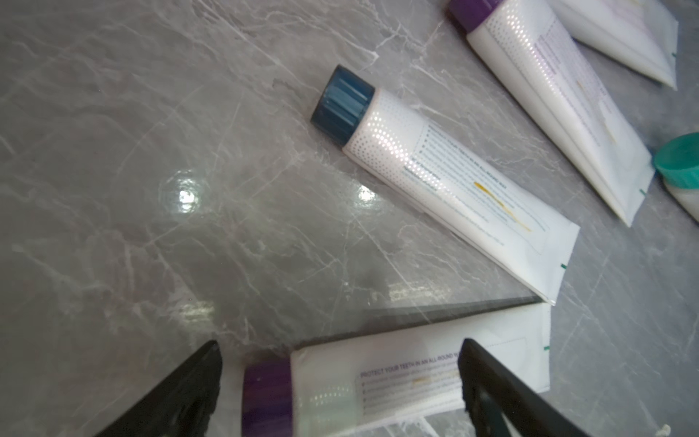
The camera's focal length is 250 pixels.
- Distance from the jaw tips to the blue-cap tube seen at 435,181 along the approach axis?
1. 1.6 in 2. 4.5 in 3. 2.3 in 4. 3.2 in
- 1
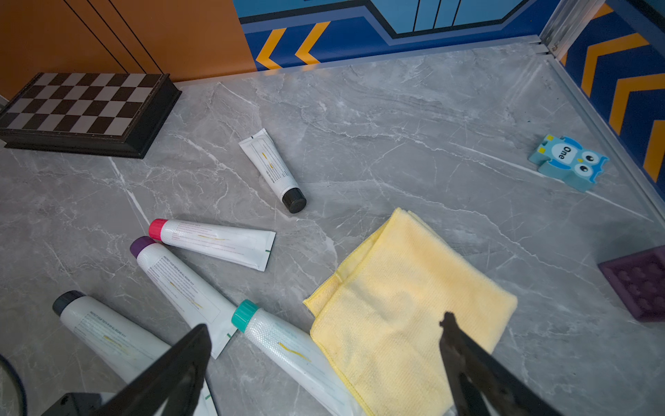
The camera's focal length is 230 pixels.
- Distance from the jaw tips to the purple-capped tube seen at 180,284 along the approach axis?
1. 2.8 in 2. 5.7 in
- 2
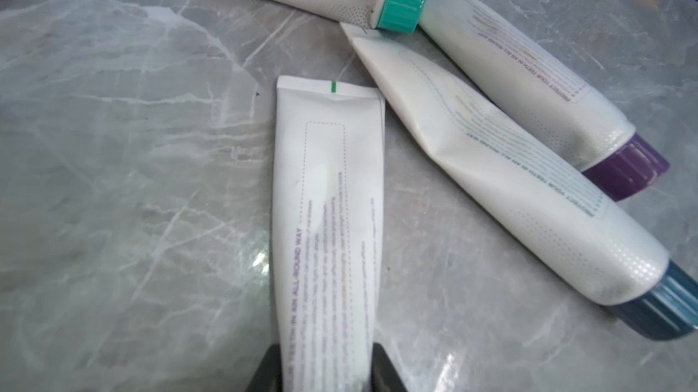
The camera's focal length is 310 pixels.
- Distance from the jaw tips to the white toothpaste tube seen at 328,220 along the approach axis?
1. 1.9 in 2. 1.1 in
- 2
